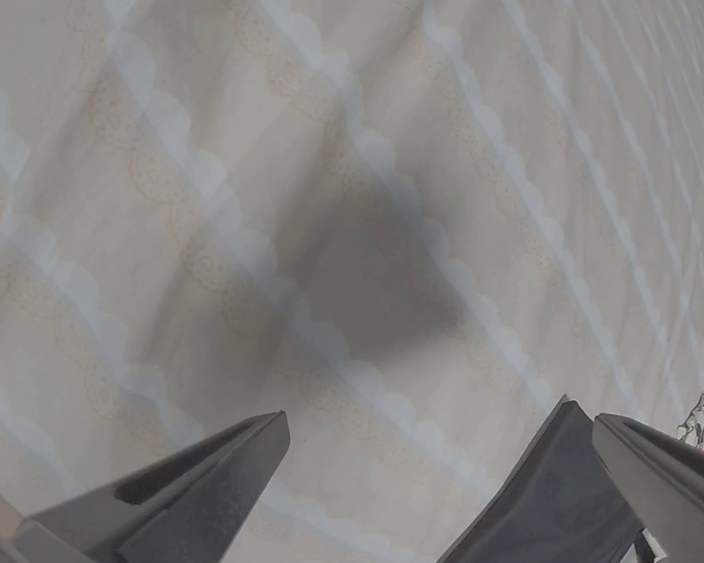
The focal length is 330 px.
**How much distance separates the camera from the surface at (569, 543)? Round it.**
Looks like 23 centimeters.

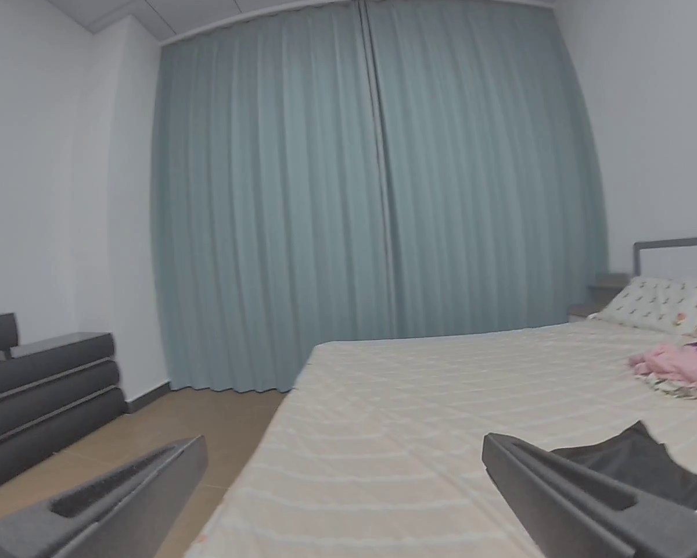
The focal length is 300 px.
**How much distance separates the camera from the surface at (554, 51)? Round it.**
Looks like 177 centimeters.

